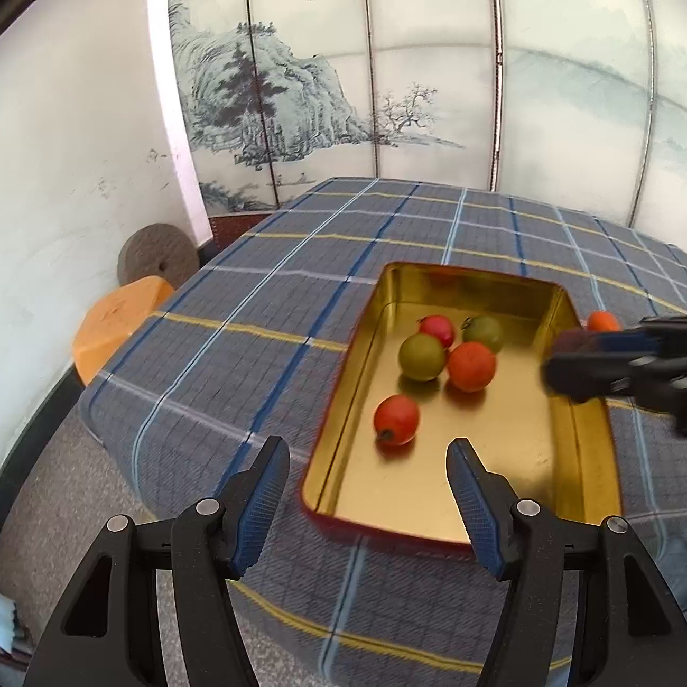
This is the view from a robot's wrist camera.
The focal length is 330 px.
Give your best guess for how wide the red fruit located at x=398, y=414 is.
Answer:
1.1 inches
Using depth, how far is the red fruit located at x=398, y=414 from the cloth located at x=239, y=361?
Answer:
6.4 inches
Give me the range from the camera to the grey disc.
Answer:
51.8 inches
